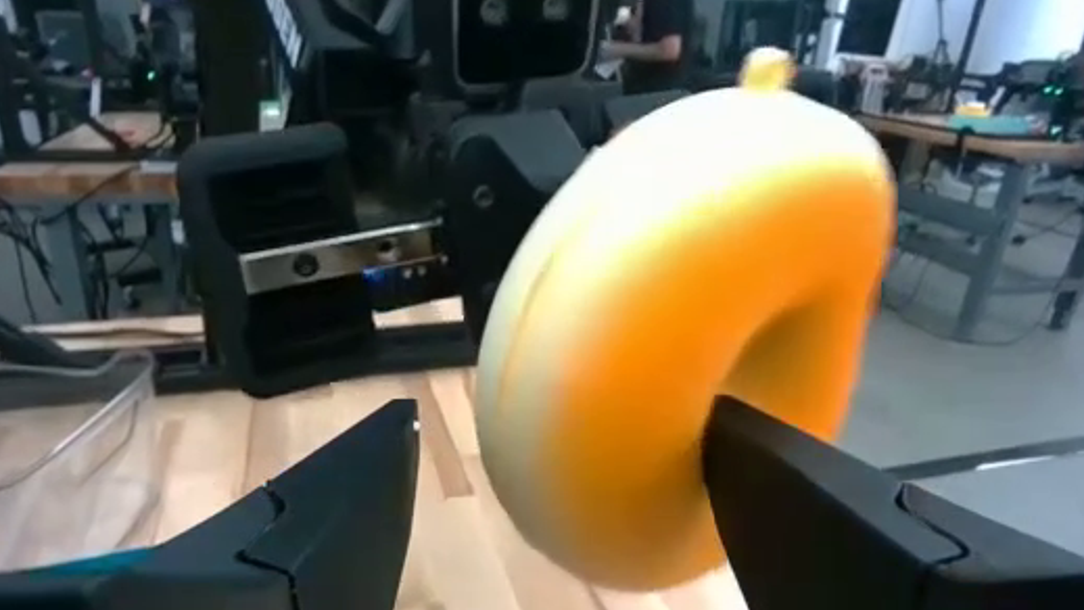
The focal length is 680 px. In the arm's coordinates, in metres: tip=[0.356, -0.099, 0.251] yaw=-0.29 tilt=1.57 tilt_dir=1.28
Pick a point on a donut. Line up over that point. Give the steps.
Donut: pixel (688, 291)
Going straight down, the gripper lands at: (576, 432)
Error right in the image: about 0.012 m
Error up in the image: about -0.015 m (measured parallel to the ground, though from here the point appears above the landing spot)
Image right, in the arm's axes = (cos(yaw), sin(yaw)) = (cos(-0.29), sin(-0.29)) = (0.958, -0.286)
Image up, in the arm's axes = (-sin(yaw), cos(yaw)) = (0.286, 0.958)
Move = error right * image right + error up * image up = 0.012 * (0.958, -0.286) + (-0.015) * (0.286, 0.958) = (0.007, -0.018) m
New position = tip + move = (0.356, -0.099) + (0.007, -0.018) = (0.363, -0.117) m
Distance to move = sqrt(0.007^2 + (-0.018)^2) = 0.019 m
Lined up to begin with (within 0.02 m)? 0.019 < 0.02, so yes
